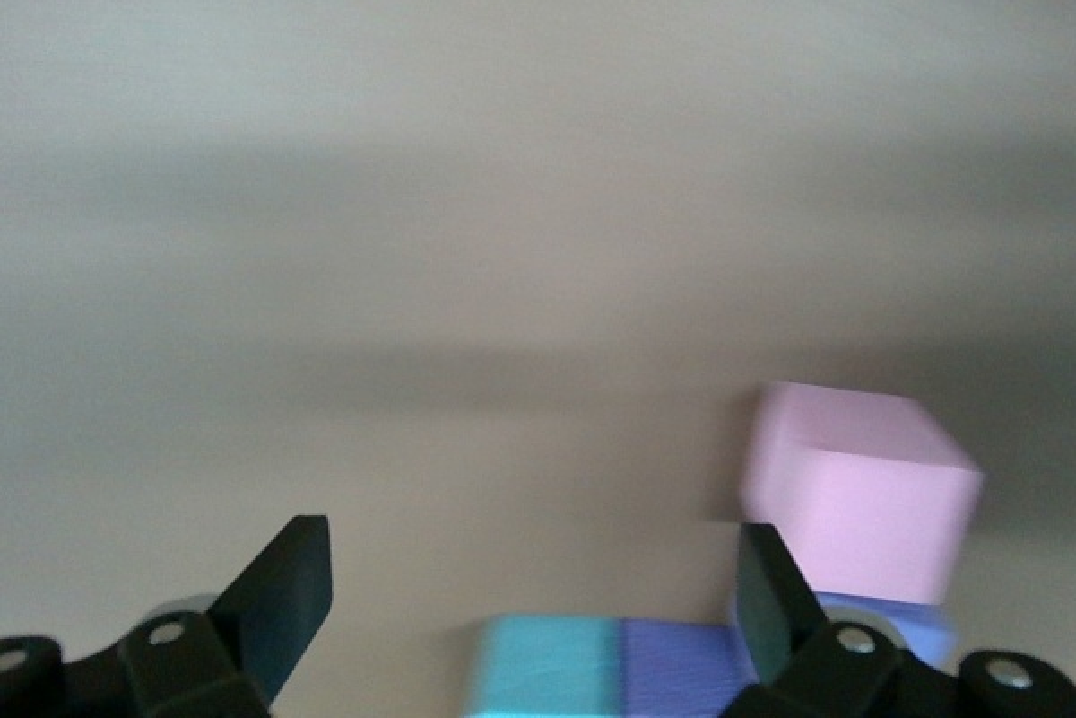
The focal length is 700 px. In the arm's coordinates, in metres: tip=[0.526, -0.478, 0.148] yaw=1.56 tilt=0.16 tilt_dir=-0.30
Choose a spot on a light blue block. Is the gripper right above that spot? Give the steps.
Light blue block: at (547, 668)
Spot straight below the gripper: (572, 351)
Gap right in the image ≈ -0.012 m
Gap up in the image ≈ -0.144 m
Image right, in the arm's axes = (cos(yaw), sin(yaw)) = (cos(1.56), sin(1.56)) = (0.011, 1.000)
Image up, in the arm's axes = (-sin(yaw), cos(yaw)) = (-1.000, 0.011)
Move = gap right · image right + gap up · image up = -0.012 · (0.011, 1.000) + (-0.144) · (-1.000, 0.011) = (0.144, -0.014) m
New position = tip + move = (0.526, -0.478) + (0.144, -0.014) = (0.670, -0.492) m
Length of the move = √(0.144² + (-0.014)²) = 0.145 m
Lined up (within 0.02 m)? 0.145 ≥ 0.02, so no
